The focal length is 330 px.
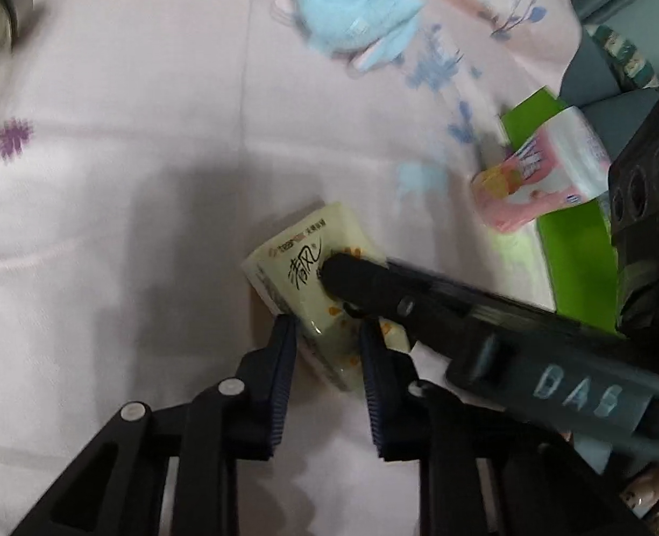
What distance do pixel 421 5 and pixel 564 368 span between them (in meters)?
0.230

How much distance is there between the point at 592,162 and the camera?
152 mm

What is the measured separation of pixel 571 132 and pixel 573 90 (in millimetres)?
780

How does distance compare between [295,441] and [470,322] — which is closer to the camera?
[470,322]

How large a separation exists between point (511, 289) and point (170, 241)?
0.782ft

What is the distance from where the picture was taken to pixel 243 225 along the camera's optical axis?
0.490 feet

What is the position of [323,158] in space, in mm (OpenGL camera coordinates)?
(-4, 62, -182)

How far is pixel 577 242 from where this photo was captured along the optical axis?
23.9 cm

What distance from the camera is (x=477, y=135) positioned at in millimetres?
277

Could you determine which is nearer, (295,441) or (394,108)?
(295,441)

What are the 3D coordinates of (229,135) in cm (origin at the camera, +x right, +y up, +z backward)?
(-5.3, 6.9, -15.8)

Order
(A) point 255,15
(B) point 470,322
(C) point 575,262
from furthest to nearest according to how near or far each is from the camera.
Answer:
(C) point 575,262 → (A) point 255,15 → (B) point 470,322

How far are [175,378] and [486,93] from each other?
1.334 ft

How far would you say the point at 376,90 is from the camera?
225 millimetres

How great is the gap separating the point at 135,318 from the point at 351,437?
0.110 m

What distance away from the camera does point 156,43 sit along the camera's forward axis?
14.8cm

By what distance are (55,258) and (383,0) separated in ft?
0.762

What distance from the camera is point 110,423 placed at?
6.4 centimetres

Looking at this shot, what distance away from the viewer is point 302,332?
128 millimetres

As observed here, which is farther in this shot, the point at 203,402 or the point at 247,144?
the point at 247,144

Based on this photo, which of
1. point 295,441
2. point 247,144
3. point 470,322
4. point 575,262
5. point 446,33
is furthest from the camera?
point 446,33

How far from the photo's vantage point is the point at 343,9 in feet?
0.554

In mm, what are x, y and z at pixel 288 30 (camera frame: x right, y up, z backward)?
(-32, 177, -201)
